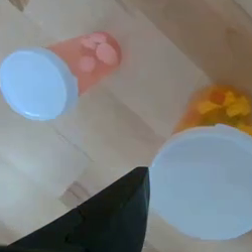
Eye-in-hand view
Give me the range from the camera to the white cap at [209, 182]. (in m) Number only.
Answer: 0.111
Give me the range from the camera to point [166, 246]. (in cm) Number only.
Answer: 21.8
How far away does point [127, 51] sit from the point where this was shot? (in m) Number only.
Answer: 0.169
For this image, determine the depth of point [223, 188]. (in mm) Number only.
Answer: 110
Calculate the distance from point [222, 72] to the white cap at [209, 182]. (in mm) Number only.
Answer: 69
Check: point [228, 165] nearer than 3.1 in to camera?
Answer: no
